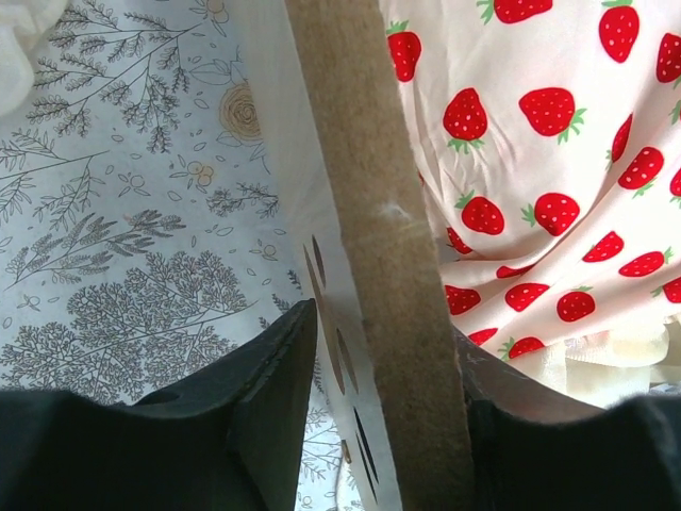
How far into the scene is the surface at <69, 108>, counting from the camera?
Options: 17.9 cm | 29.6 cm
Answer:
29.6 cm
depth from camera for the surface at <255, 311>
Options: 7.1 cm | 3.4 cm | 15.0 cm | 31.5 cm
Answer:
31.5 cm
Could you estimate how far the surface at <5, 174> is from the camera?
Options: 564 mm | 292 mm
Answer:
292 mm
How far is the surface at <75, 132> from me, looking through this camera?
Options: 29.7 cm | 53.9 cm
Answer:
29.7 cm
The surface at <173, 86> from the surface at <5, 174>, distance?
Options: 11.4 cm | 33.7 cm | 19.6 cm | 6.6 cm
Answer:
11.4 cm
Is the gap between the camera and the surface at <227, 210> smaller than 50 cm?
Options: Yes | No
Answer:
Yes
